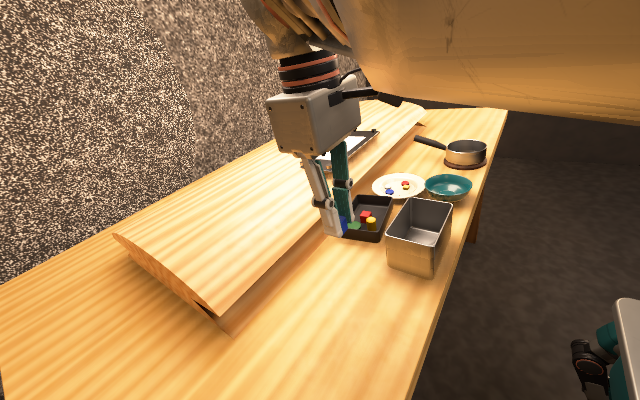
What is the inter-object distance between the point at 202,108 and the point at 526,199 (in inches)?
81.62

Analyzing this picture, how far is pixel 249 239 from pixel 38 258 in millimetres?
961

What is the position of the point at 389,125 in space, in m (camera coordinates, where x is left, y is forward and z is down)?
(-0.256, 0.949, -0.274)

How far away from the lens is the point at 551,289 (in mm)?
1176

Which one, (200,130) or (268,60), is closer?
(200,130)

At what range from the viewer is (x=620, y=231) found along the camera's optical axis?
1369 millimetres

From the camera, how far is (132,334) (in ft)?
1.636

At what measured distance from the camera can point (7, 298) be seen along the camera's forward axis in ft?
2.215

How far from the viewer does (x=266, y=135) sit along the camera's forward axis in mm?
1652

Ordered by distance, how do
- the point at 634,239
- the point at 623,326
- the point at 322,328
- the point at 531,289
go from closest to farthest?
the point at 322,328 < the point at 623,326 < the point at 531,289 < the point at 634,239

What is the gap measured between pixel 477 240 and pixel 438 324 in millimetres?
626

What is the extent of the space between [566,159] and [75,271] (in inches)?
116.31

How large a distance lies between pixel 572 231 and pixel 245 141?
75.48 inches

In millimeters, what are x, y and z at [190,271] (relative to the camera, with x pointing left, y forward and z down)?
(227, 452, 125)

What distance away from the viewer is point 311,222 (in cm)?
57.9

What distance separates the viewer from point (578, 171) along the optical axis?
1.880 meters

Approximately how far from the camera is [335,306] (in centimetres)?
46.4

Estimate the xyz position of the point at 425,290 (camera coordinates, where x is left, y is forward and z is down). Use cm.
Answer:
(-18.6, 45.6, 16.0)

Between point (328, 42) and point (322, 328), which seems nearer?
point (328, 42)

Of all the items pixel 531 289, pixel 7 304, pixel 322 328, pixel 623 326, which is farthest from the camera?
pixel 531 289

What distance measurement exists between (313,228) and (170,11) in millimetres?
1179

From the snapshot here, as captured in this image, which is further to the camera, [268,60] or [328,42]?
[268,60]

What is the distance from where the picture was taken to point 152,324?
1.673 feet
